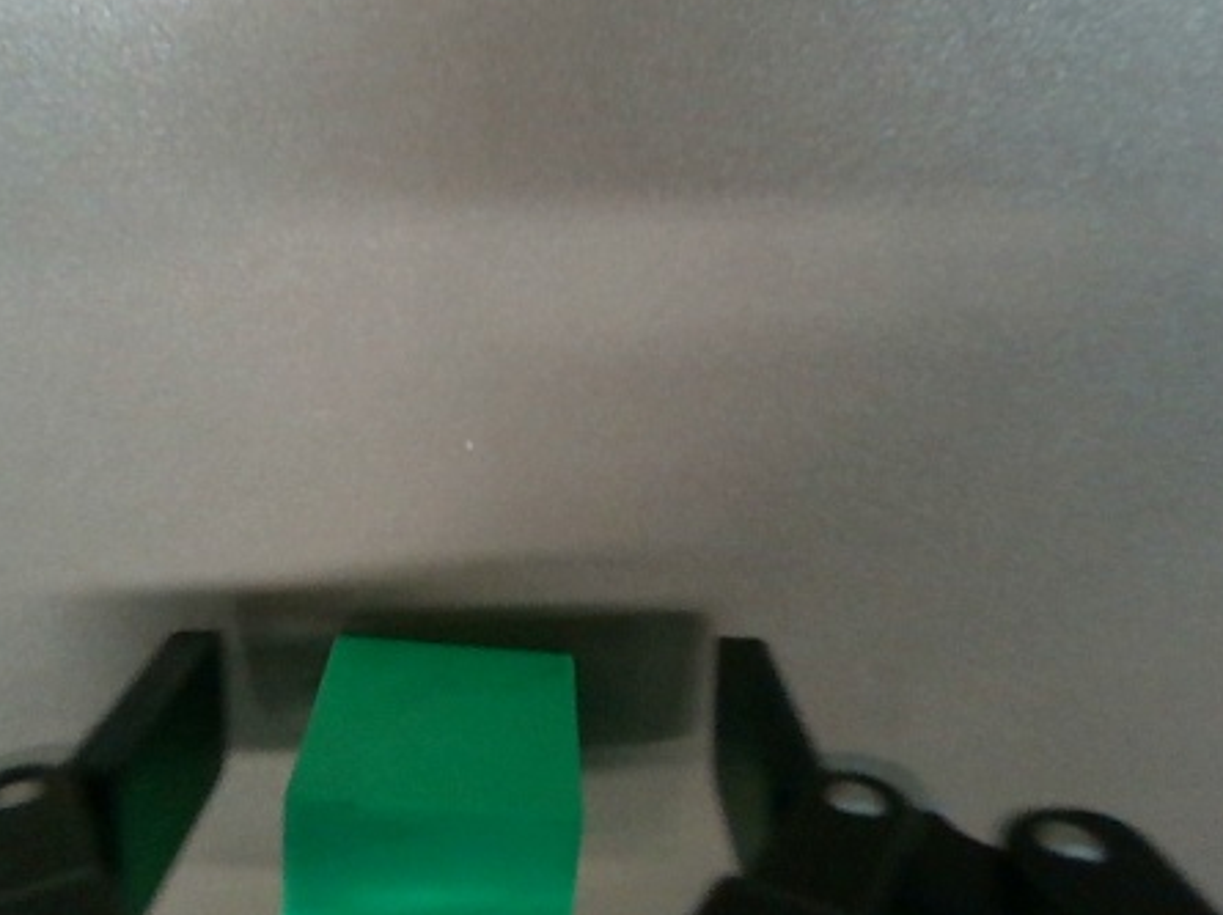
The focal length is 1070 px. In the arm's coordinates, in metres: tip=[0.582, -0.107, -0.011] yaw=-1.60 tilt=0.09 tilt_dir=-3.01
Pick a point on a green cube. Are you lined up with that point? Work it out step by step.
Green cube: pixel (438, 803)
Where the gripper would land: (469, 722)
Gap right in the image ≈ -0.001 m
Gap up in the image ≈ 0.014 m, after correcting for the viewing angle (in raw pixels, the point is below the landing spot)
Image right, in the arm's axes = (cos(yaw), sin(yaw)) = (cos(-1.60), sin(-1.60)) = (-0.029, -1.000)
Image up, in the arm's axes = (-sin(yaw), cos(yaw)) = (1.000, -0.029)
Move = gap right × image right + gap up × image up = -0.001 × (-0.029, -1.000) + 0.014 × (1.000, -0.029) = (0.014, 0.001) m
Target = tip + move = (0.582, -0.107) + (0.014, 0.001) = (0.596, -0.106) m
Length of the move = √(0.014² + 0.001²) = 0.014 m
Lined up (within 0.02 m)? 0.014 < 0.02, so yes
